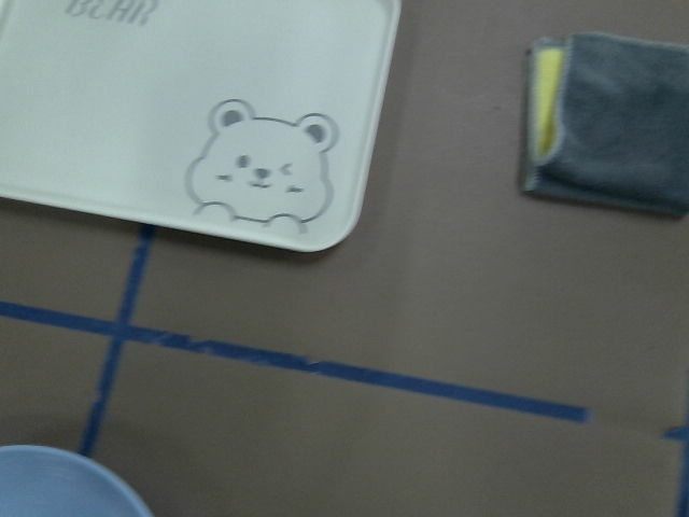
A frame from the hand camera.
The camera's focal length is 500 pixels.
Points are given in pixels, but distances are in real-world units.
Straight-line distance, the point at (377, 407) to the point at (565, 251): 17 cm.
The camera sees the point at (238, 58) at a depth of 37 cm.
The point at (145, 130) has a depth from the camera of 36 cm.
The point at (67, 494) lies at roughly 31 cm from the camera.
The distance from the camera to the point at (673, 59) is 36 cm.
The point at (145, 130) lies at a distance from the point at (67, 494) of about 25 cm.
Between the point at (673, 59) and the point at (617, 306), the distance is 19 cm.
